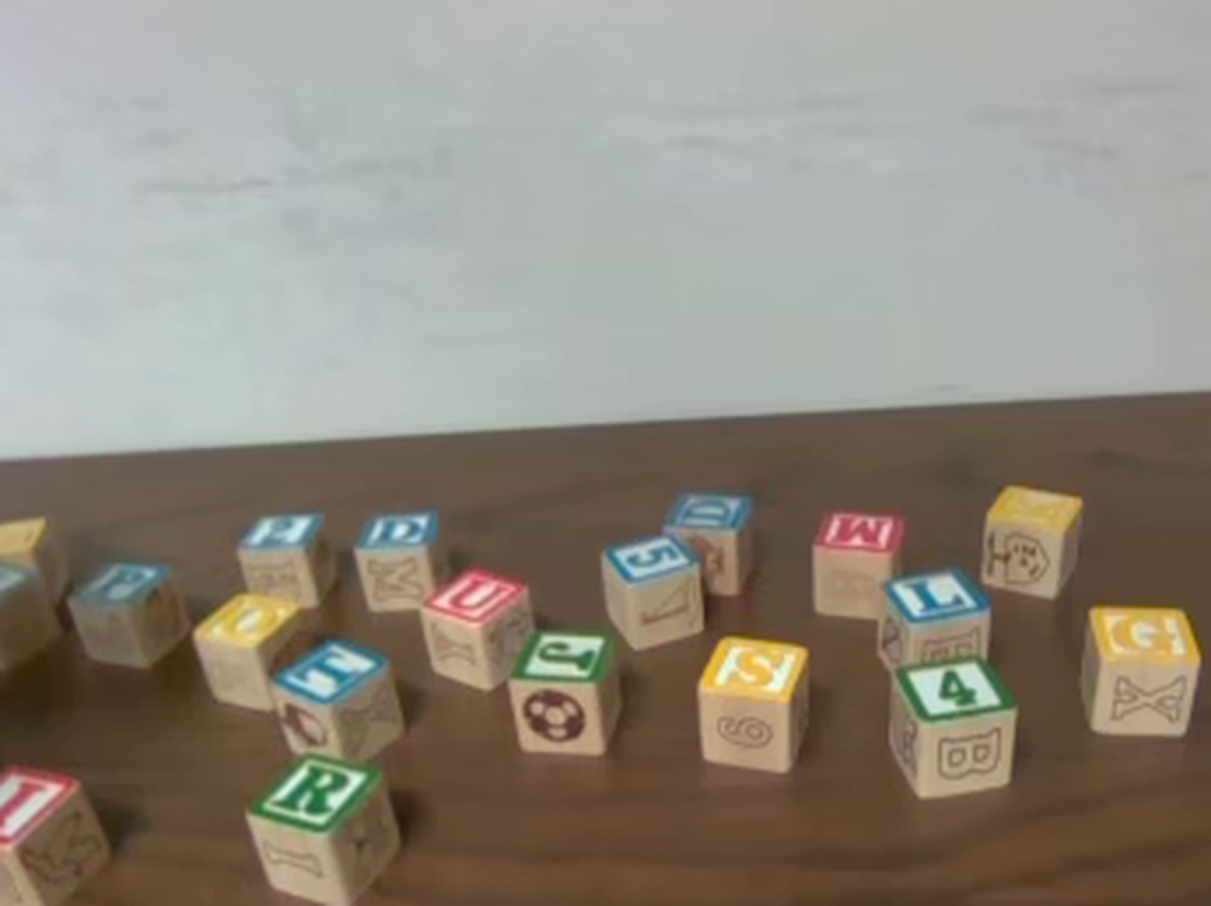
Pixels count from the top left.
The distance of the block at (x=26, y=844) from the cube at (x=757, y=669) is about 22 centimetres.
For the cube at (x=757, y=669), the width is 3 centimetres.
